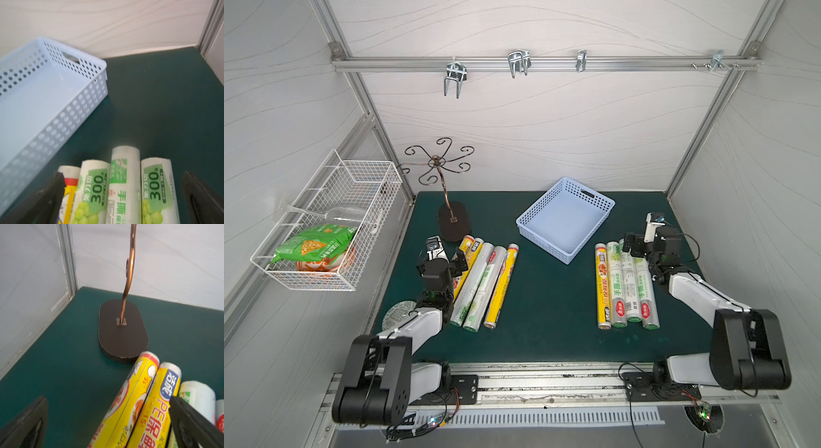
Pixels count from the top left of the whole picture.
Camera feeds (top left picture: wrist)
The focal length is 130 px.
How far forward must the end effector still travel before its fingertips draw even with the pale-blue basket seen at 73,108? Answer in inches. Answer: 6 in
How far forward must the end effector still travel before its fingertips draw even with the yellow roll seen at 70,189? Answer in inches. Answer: 2 in
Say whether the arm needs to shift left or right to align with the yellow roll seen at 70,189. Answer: left
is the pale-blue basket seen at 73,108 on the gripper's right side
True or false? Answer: false
